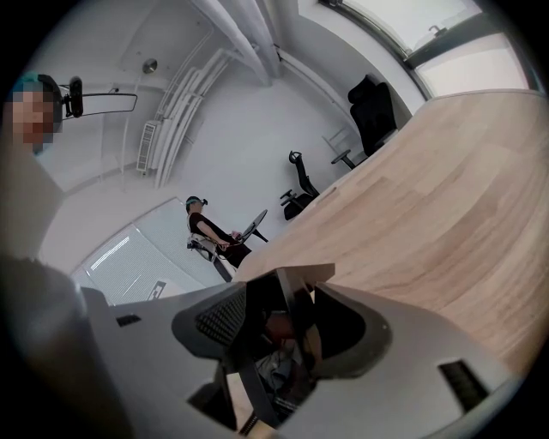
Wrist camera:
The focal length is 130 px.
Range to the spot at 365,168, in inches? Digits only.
15.6
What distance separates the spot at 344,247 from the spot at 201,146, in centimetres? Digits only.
288.5
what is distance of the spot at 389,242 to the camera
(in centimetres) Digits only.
17.9
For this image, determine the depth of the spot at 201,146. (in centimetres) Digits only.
212.4
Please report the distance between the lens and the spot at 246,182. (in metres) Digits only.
2.296
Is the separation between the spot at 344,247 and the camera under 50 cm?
yes
